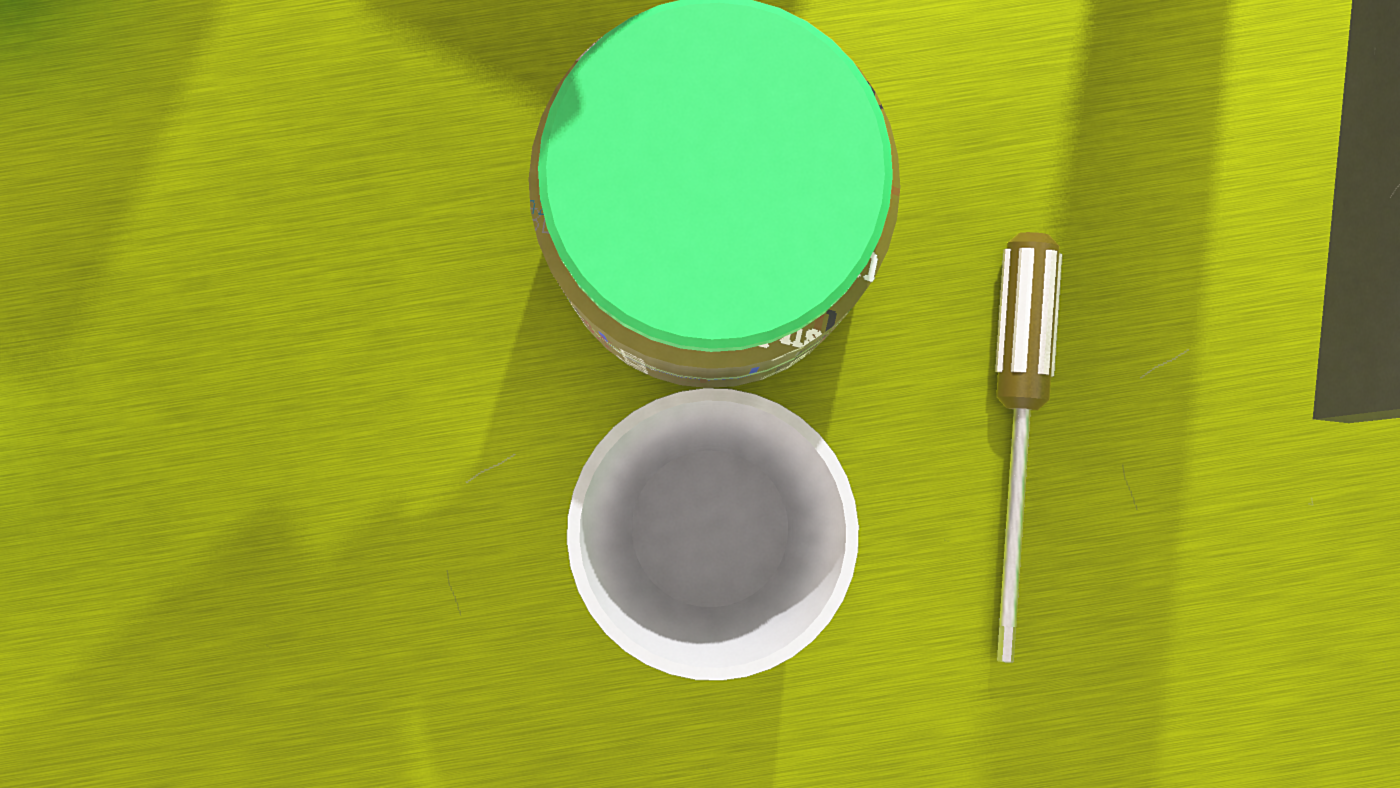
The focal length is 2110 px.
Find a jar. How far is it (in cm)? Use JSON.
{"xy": [714, 189], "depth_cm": 48.8}
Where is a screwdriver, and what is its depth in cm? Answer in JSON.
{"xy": [1023, 386], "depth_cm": 59.0}
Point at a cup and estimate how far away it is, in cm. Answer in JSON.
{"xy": [712, 534], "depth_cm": 59.9}
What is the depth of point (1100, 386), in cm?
60.5
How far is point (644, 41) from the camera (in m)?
0.490
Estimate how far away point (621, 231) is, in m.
0.488
